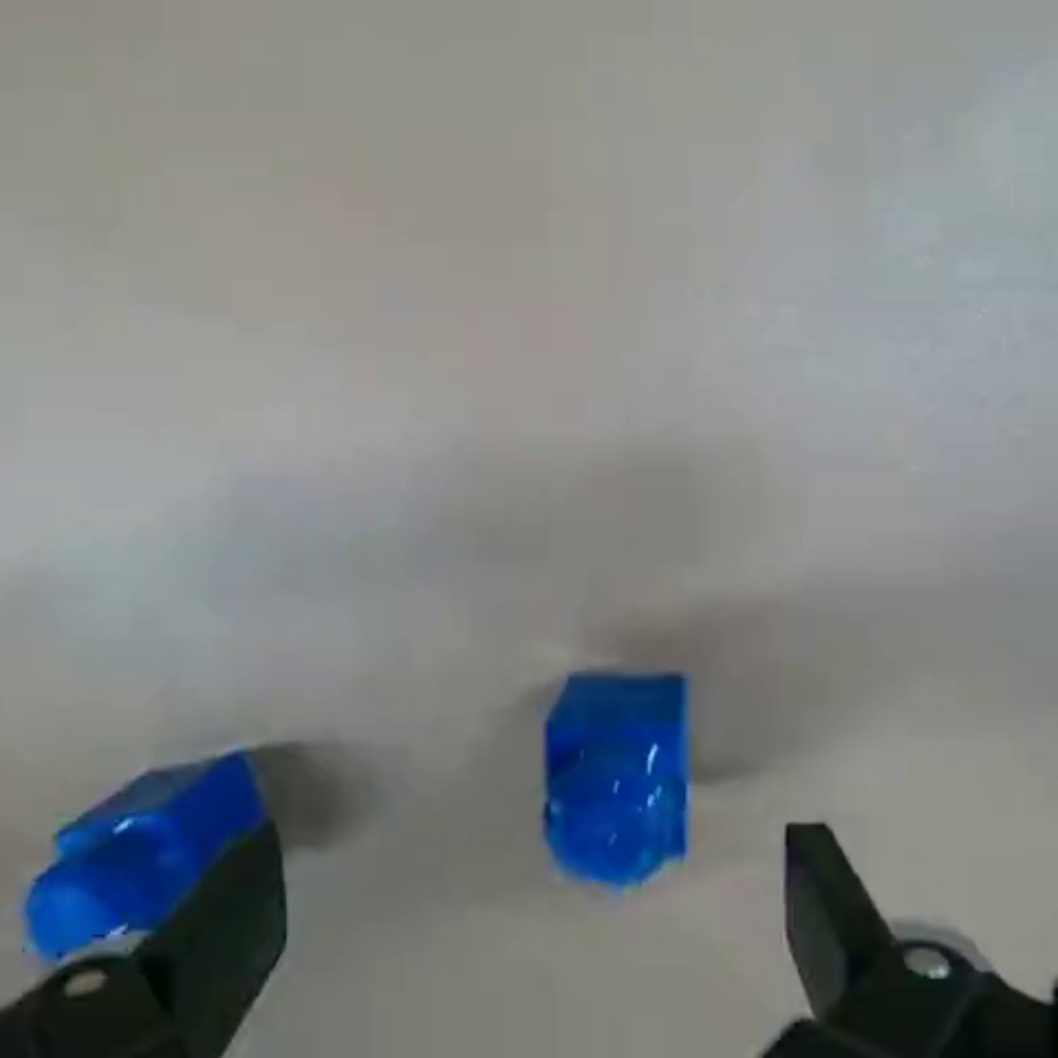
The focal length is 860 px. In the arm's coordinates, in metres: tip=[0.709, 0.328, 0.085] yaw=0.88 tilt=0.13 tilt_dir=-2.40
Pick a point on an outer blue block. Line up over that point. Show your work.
Outer blue block: at (616, 774)
Spot straight below the gripper: (565, 777)
Gap right in the image: about 0.011 m
Gap up in the image: about 0.001 m
Image right, in the arm's axes = (cos(yaw), sin(yaw)) = (cos(0.88), sin(0.88)) = (0.637, 0.771)
Image up, in the arm's axes = (-sin(yaw), cos(yaw)) = (-0.771, 0.637)
Move = gap right * image right + gap up * image up = 0.011 * (0.637, 0.771) + 0.001 * (-0.771, 0.637) = (0.006, 0.009) m
Target = tip + move = (0.709, 0.328) + (0.006, 0.009) = (0.715, 0.337) m
Distance to move = sqrt(0.006^2 + 0.009^2) = 0.011 m
Already lined up (within 0.02 m)? 0.011 < 0.02, so yes
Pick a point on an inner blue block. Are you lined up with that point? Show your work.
Inner blue block: at (146, 849)
Spot straight below the gripper: (565, 777)
Gap right in the image: about -0.101 m
Gap up in the image: about -0.024 m
Image right, in the arm's axes = (cos(yaw), sin(yaw)) = (cos(0.88), sin(0.88)) = (0.637, 0.771)
Image up, in the arm's axes = (-sin(yaw), cos(yaw)) = (-0.771, 0.637)
Move = gap right * image right + gap up * image up = -0.101 * (0.637, 0.771) + (-0.024) * (-0.771, 0.637) = (-0.046, -0.093) m
Target = tip + move = (0.709, 0.328) + (-0.046, -0.093) = (0.663, 0.235) m
Distance to move = sqrt((-0.046)^2 + (-0.093)^2) = 0.104 m
Lined up (within 0.02 m)? 0.104 >= 0.02, so no
